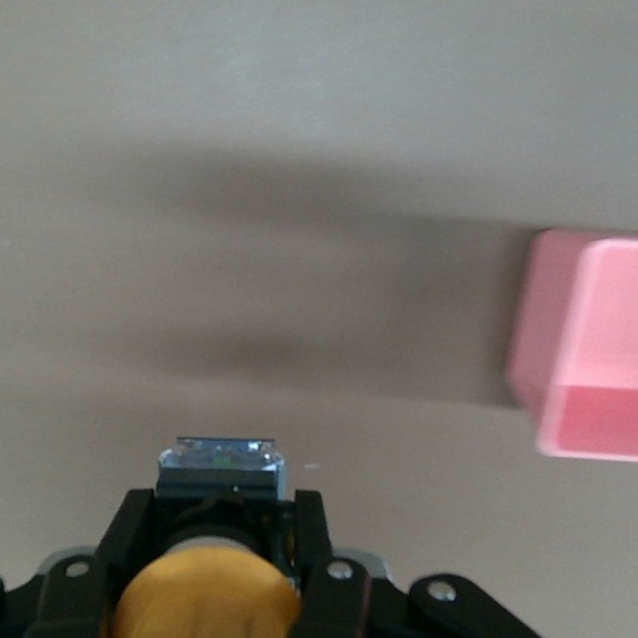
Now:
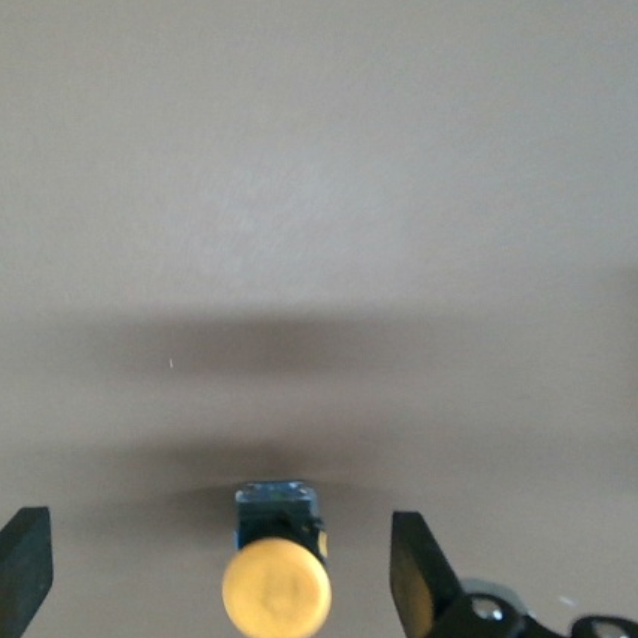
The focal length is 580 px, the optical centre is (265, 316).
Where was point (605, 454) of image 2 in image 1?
[363, 361]
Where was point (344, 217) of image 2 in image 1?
[162, 132]
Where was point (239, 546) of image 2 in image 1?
moved
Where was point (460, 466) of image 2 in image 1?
[244, 355]
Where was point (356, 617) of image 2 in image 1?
[152, 457]
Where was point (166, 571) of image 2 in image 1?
[3, 406]
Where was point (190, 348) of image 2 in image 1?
[24, 231]
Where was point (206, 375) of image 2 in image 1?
[37, 255]
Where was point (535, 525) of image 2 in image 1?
[299, 407]
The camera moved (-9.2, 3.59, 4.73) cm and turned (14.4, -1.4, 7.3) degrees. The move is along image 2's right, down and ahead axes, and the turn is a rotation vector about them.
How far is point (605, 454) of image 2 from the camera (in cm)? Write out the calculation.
Same point in image 1: (363, 361)
Lens distortion: small
Corrected for the turn = (363, 361) rotated by (-14.4, 1.4, -7.3) degrees = (398, 499)
Shift in x = 398 − 605 = -207 px
Pixels from centre = 398 − 265 = 133 px
Depth = (focal length × move right − pixels from centre × move ahead) / shift = (580 × (-9.2) − 133 × 4.73) / (-207) = (-5336 − 629.09) / (-207) = -5965.09 / (-207) = 28.8 cm
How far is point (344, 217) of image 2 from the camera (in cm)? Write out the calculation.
Same point in image 1: (162, 132)
Lens distortion: small
Corrected for the turn = (162, 132) rotated by (-14.4, 1.4, -7.3) degrees = (168, 296)
Shift in x = 168 − 344 = -176 px
Pixels from centre = 168 − 265 = -97 px
Depth = (focal length × move right − pixels from centre × move ahead) / shift = (580 × (-9.2) − (-97) × 4.73) / (-176) = (-5336 − (-458.81)) / (-176) = -4877.19 / (-176) = 27.7 cm
